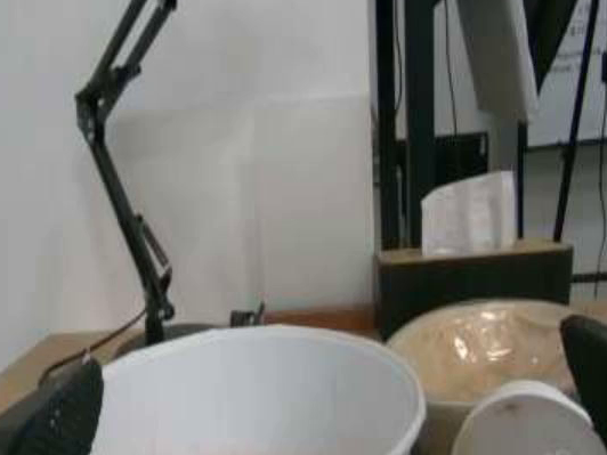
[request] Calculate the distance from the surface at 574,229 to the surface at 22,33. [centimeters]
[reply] 271.2 centimeters
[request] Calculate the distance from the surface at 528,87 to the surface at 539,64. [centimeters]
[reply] 8.1 centimeters
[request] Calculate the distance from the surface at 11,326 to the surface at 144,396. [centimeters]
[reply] 53.5 centimeters
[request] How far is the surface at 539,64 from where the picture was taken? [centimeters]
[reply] 126.8 centimeters
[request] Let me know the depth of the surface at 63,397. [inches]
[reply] 3.9 inches
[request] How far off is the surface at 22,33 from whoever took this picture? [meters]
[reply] 0.767 meters
